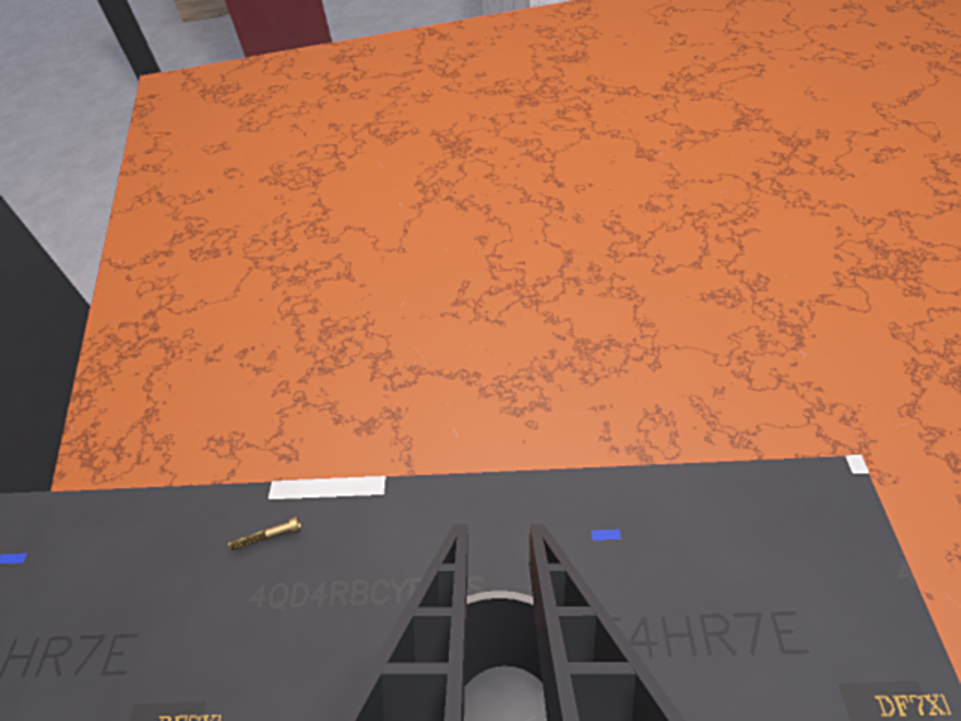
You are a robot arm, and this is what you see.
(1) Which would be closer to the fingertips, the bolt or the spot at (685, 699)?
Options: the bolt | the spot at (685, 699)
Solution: the spot at (685, 699)
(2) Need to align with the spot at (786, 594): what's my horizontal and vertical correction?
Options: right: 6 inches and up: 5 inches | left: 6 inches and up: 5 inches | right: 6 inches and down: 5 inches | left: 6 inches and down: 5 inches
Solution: right: 6 inches and down: 5 inches
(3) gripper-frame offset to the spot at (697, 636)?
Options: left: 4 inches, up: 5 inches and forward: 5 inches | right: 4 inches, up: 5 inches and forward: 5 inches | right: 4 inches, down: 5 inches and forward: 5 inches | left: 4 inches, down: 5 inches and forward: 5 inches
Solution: right: 4 inches, down: 5 inches and forward: 5 inches
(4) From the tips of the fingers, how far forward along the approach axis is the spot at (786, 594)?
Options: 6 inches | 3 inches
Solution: 6 inches
